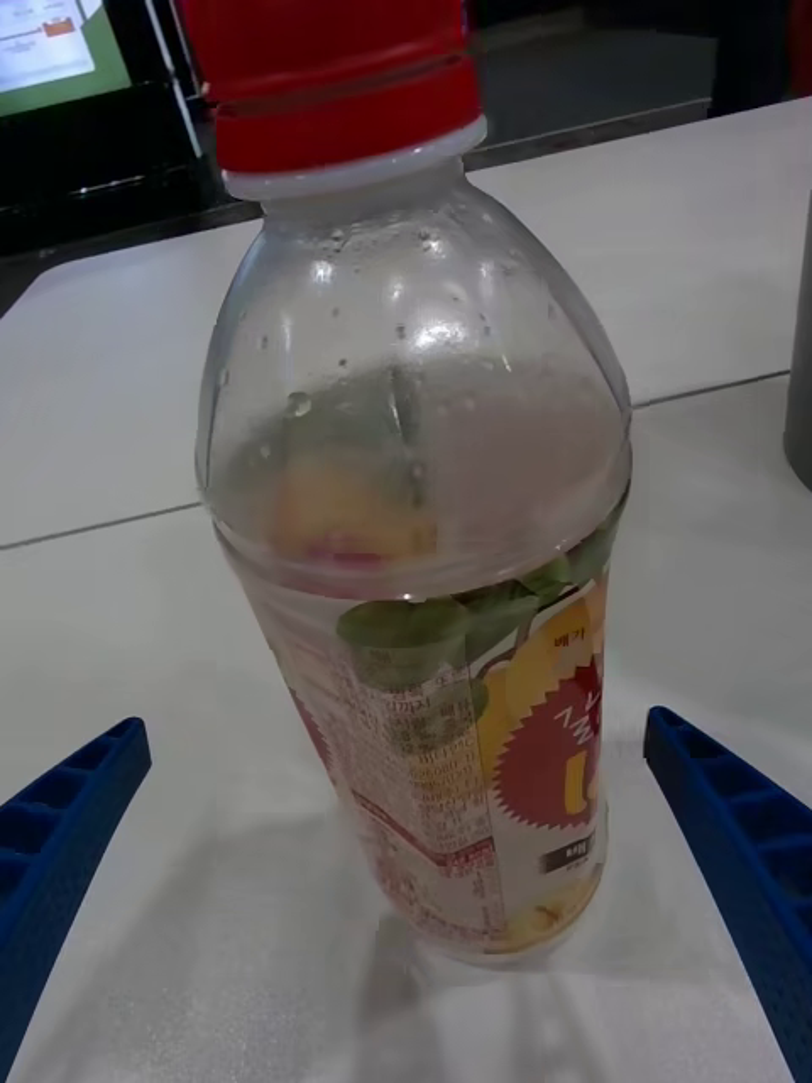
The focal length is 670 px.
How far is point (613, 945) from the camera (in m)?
0.18
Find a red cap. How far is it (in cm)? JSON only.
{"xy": [274, 85], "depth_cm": 6.8}
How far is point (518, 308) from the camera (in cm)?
8.3
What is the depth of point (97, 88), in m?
3.77
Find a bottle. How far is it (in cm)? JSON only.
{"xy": [423, 471], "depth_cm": 8.1}
